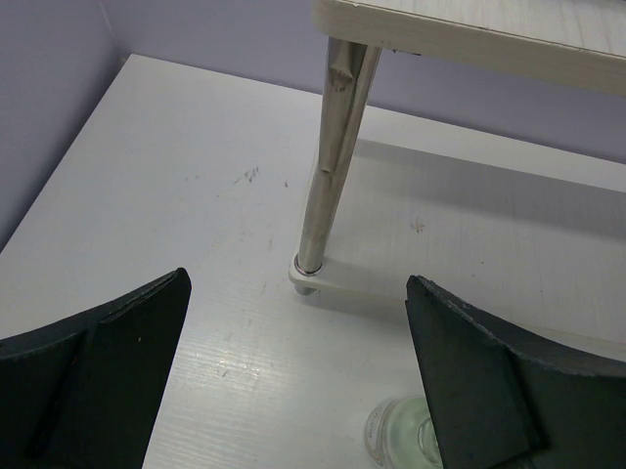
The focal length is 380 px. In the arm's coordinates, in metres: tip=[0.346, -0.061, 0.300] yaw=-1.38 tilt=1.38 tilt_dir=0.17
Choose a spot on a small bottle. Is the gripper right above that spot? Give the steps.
Small bottle: at (401, 440)
Where the gripper would land: (275, 384)
Offset right in the image ~ 0.092 m
Offset up in the image ~ -0.052 m
Image right, in the arm's axes = (cos(yaw), sin(yaw)) = (cos(-1.38), sin(-1.38)) = (0.190, -0.982)
Image up, in the arm's axes = (-sin(yaw), cos(yaw)) = (0.982, 0.190)
Move = offset right * image right + offset up * image up = 0.092 * (0.190, -0.982) + (-0.052) * (0.982, 0.190) = (-0.034, -0.100) m
Goal = tip + move = (0.346, -0.061) + (-0.034, -0.100) = (0.312, -0.161) m
Distance to move = sqrt((-0.034)**2 + (-0.100)**2) = 0.106 m
Lined up (within 0.02 m)? 0.106 >= 0.02, so no
